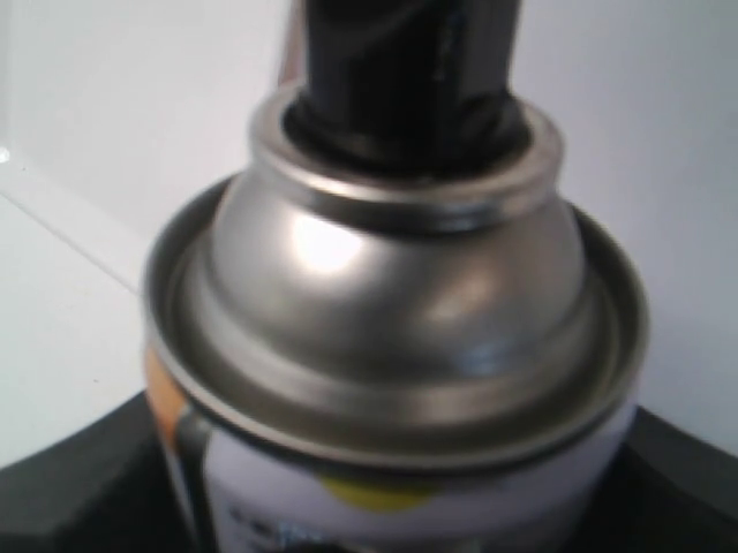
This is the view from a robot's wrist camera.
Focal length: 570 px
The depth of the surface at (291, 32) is 18 cm.
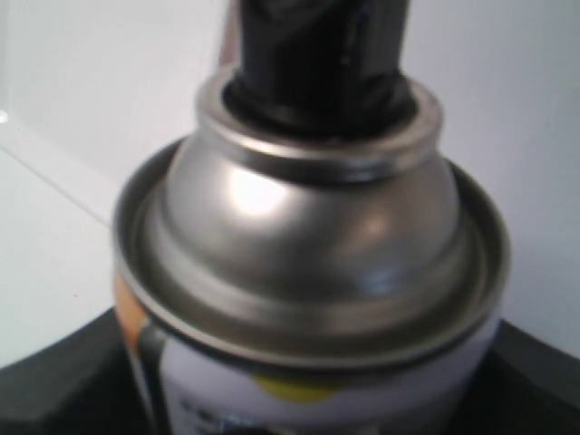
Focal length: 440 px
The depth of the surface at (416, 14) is 14 cm.
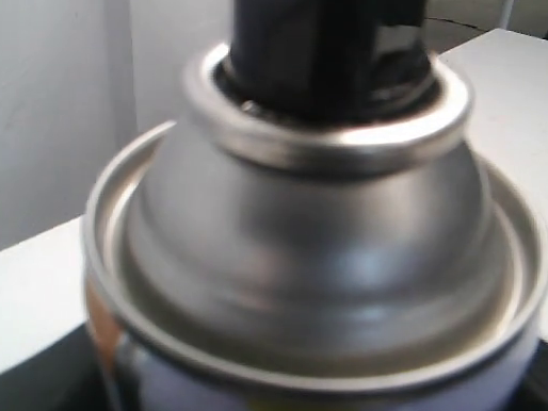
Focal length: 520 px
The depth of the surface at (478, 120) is 42 cm.
